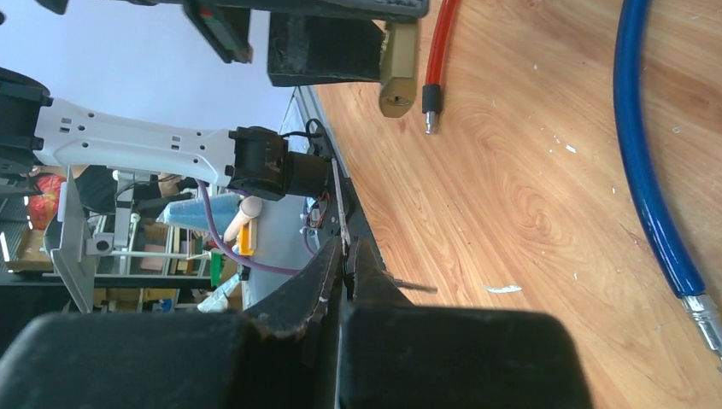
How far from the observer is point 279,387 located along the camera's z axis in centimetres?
5.1

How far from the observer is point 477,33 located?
0.317 metres

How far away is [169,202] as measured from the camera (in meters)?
0.948

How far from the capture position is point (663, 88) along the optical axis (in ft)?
0.627

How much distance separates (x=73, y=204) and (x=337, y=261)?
793mm

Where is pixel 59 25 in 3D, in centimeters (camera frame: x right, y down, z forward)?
(-48.3, -28.7, 57.4)

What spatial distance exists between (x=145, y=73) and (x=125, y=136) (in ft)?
1.105

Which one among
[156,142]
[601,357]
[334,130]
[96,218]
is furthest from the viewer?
[96,218]

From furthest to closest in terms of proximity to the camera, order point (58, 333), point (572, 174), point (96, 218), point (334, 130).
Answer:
point (96, 218) > point (334, 130) > point (572, 174) > point (58, 333)

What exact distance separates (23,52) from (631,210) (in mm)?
834

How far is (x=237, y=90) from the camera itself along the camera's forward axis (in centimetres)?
73.5

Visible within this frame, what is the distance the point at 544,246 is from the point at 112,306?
4.676m

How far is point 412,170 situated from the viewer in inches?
14.87

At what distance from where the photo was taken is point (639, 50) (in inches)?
7.82

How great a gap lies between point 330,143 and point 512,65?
0.331 metres

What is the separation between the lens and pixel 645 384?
7.22 inches

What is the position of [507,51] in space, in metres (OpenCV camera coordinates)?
(0.114, -0.120, 0.286)

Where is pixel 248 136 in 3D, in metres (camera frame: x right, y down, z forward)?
(-0.144, -0.087, 0.464)

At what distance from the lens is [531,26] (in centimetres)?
26.8

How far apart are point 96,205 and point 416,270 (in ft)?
2.497

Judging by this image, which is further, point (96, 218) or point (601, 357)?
point (96, 218)

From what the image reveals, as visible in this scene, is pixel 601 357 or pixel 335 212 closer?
pixel 601 357

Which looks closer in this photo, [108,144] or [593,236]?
[593,236]
